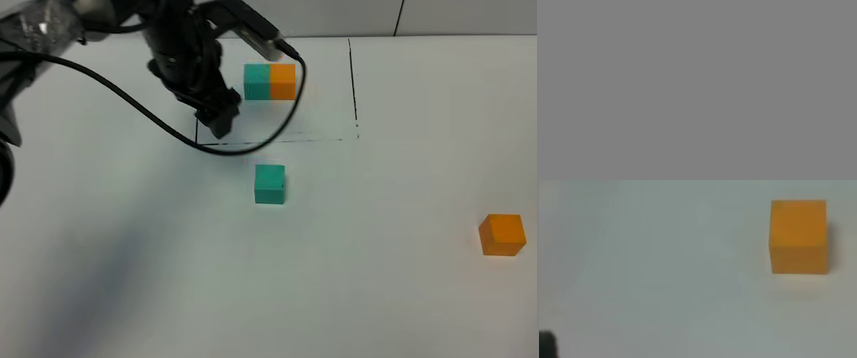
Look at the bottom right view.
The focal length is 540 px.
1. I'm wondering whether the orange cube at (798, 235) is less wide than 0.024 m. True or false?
False.
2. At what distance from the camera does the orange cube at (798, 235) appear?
Depth: 37.8 cm.
